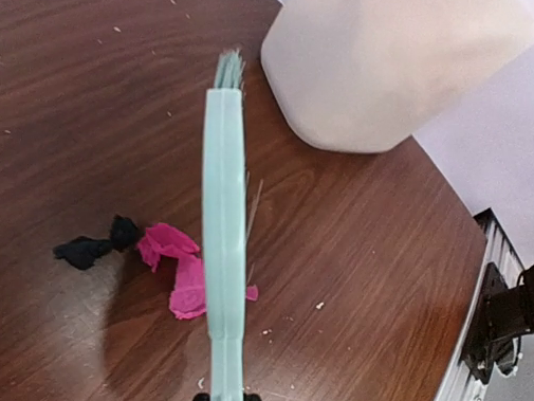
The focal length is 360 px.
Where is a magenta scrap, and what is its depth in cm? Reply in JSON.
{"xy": [190, 293], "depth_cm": 25.0}
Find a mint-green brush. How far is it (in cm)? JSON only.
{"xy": [225, 257], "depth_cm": 8.2}
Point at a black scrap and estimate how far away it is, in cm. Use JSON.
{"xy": [96, 244], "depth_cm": 23.4}
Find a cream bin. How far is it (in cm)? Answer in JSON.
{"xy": [394, 52], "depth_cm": 25.1}
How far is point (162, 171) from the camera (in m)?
0.294
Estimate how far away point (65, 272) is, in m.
0.230
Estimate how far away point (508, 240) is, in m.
0.524
